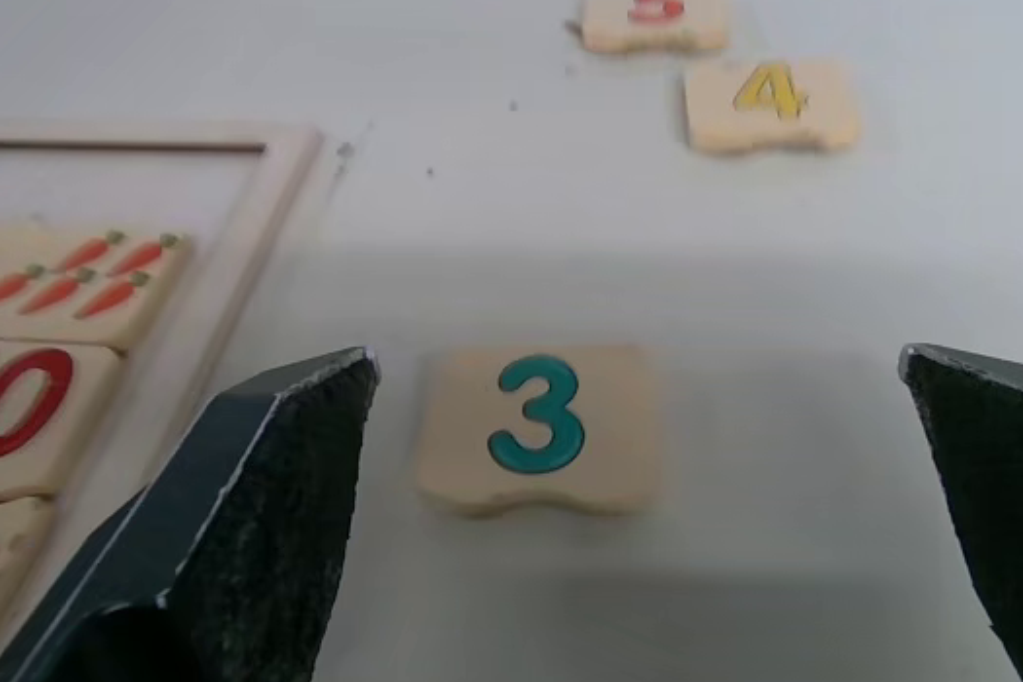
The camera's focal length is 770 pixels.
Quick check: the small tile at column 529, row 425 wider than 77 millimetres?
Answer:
no
